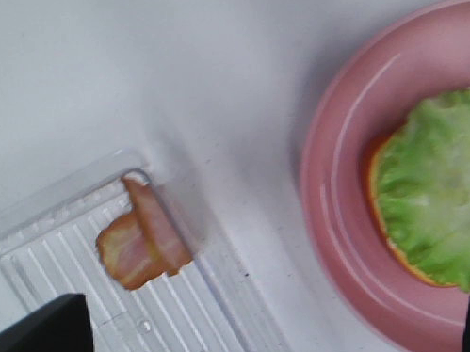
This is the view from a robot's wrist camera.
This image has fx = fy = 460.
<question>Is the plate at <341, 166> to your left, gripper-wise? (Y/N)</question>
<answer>N</answer>
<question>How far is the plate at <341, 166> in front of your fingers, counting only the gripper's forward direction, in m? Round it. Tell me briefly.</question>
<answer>Looks like 0.16 m.</answer>
